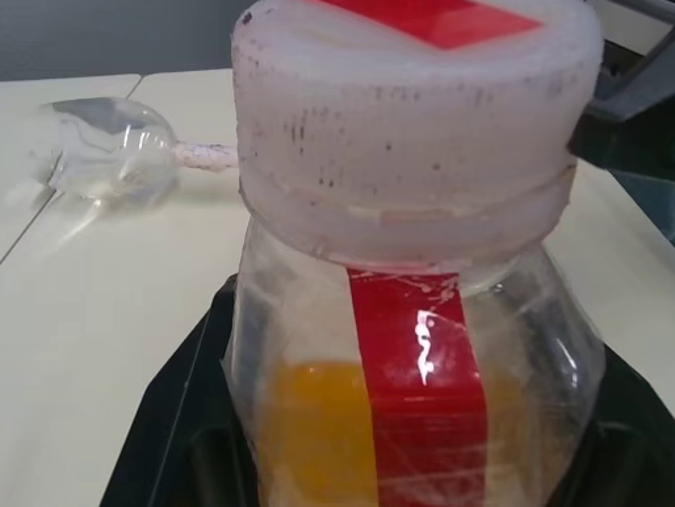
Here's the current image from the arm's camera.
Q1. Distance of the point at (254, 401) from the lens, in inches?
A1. 2.5

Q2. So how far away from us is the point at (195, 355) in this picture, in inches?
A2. 2.7

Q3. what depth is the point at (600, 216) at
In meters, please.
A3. 0.322

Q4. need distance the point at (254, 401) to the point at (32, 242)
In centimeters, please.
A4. 32.2

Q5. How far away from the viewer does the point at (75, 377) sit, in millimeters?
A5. 242

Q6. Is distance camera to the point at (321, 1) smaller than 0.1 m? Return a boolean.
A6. True

